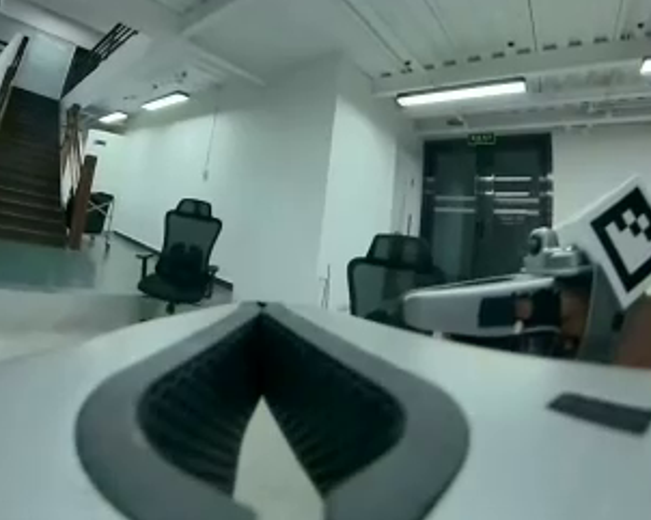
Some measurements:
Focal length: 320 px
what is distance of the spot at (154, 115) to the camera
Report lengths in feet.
15.4 ft.
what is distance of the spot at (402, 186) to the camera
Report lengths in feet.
14.8 ft.
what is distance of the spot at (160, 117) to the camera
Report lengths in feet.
15.0 ft.
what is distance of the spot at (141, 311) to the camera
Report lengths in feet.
8.7 ft.
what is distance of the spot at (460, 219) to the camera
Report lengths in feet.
15.7 ft.
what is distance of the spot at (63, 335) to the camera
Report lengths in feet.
6.7 ft.
